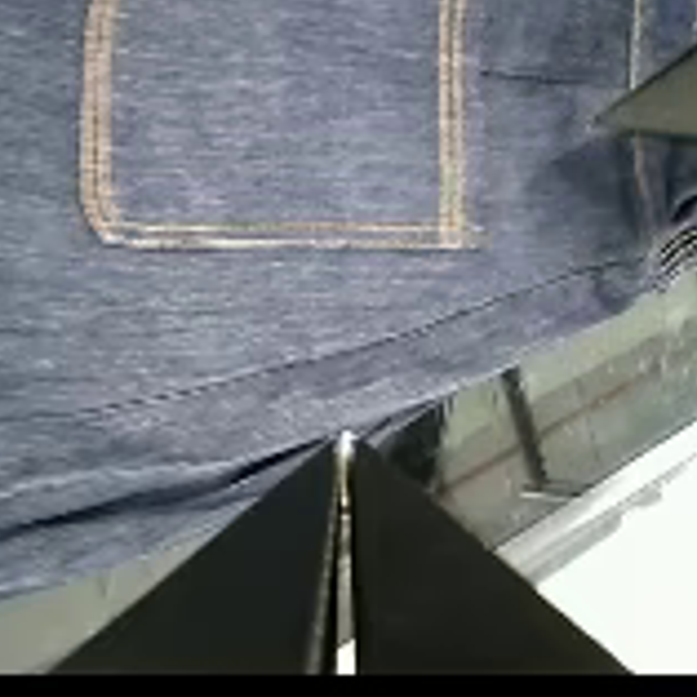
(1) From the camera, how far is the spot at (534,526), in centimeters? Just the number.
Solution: 42.7
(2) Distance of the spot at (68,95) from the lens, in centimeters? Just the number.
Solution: 27.7
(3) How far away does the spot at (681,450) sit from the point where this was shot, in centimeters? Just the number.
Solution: 47.7
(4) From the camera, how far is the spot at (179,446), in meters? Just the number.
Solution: 0.309
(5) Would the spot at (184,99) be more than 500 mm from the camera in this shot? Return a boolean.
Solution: false
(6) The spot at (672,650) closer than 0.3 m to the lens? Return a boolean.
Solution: false
